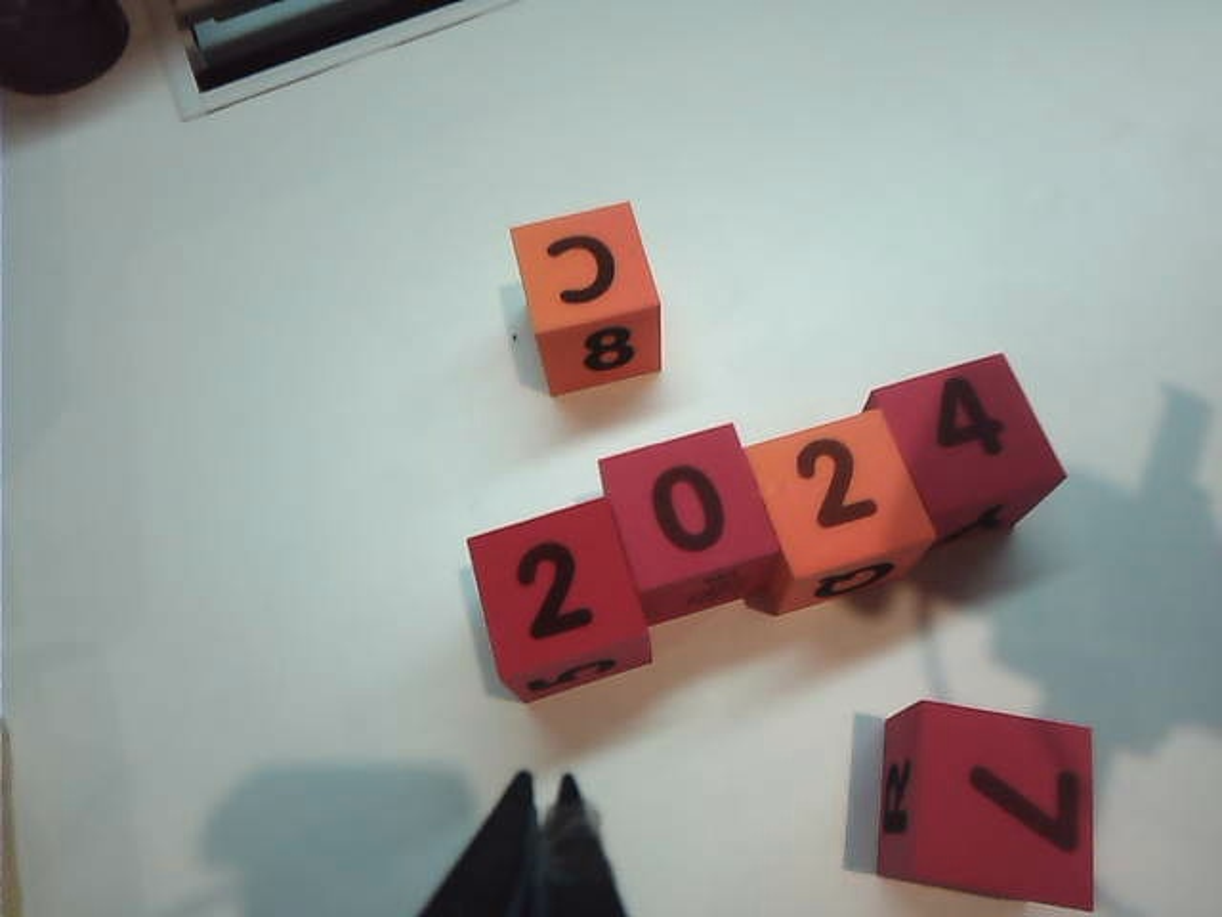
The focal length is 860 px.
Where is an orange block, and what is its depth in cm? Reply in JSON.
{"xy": [592, 295], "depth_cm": 33.3}
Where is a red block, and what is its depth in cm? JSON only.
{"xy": [986, 791], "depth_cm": 25.7}
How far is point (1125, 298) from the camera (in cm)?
37.9
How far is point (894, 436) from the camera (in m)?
0.303
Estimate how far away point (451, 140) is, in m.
0.435
